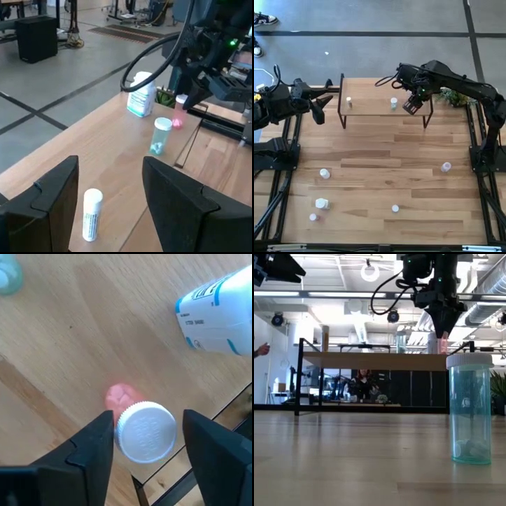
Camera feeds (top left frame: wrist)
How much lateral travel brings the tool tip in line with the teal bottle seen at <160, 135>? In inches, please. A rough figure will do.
4 to the right
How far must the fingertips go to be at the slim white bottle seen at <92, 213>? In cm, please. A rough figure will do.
13
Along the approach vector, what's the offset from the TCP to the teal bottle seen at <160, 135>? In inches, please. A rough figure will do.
9
